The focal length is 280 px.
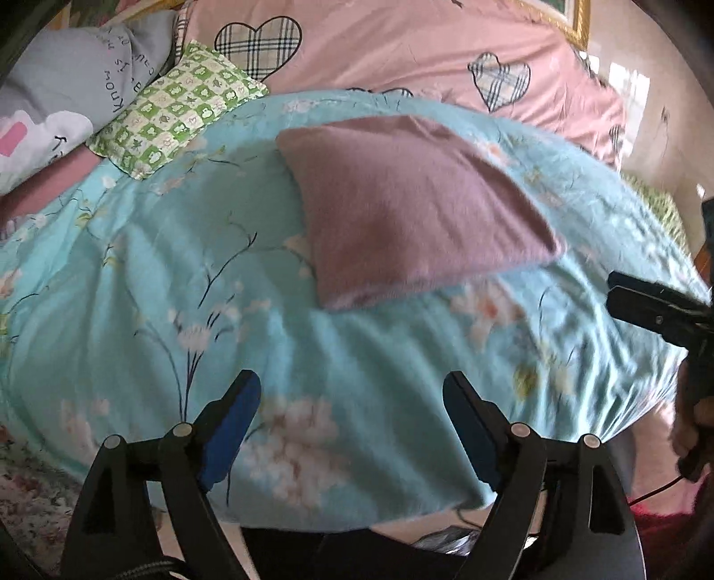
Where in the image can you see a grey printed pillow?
[67, 89]

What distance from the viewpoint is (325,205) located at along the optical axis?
19.5cm

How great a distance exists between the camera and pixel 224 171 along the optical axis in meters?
0.316

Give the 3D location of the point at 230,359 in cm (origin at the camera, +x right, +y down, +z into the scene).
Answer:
(-7.4, 3.6, 15.5)

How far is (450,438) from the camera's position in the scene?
13.7 centimetres

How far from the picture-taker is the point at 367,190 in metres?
0.189

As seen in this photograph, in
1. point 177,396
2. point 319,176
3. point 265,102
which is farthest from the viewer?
point 265,102

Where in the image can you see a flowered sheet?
[26,490]

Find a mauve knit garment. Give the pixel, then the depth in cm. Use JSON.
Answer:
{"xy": [414, 205], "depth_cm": 18.7}

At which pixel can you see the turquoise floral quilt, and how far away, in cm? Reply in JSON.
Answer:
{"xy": [187, 249], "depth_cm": 21.1}

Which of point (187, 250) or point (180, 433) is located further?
point (187, 250)

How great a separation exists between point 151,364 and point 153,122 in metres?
0.479

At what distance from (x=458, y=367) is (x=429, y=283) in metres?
0.059

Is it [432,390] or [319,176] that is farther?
[319,176]

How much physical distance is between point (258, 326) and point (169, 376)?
69mm

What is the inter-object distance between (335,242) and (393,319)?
0.063 m

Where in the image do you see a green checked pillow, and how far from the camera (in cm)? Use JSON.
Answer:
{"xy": [178, 106], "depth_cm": 34.9}

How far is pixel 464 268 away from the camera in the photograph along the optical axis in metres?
0.175

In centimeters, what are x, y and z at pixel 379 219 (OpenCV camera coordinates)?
(1.9, -5.4, 17.9)

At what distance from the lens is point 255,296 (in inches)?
7.26

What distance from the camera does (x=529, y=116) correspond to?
52.0cm

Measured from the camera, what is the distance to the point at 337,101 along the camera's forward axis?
45.8 cm
